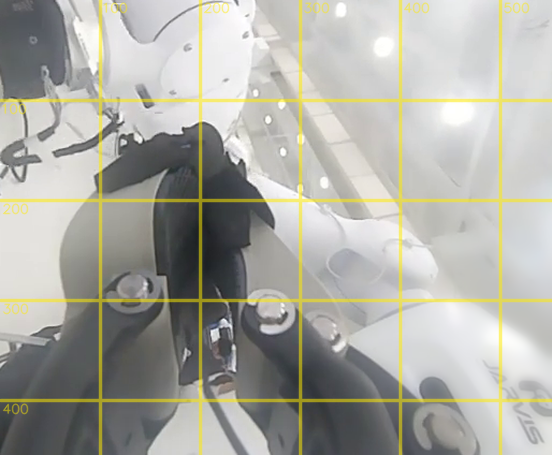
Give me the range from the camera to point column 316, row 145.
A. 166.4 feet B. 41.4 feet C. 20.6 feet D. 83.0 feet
C. 20.6 feet
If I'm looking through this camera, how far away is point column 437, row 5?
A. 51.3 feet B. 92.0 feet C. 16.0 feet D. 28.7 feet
C. 16.0 feet
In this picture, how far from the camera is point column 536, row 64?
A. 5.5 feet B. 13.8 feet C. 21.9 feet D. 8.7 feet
B. 13.8 feet
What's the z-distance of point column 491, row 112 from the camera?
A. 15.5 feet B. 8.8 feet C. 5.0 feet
A. 15.5 feet
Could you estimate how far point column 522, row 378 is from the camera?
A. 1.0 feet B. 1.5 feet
B. 1.5 feet
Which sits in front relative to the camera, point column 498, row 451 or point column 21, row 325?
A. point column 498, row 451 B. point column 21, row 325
A. point column 498, row 451
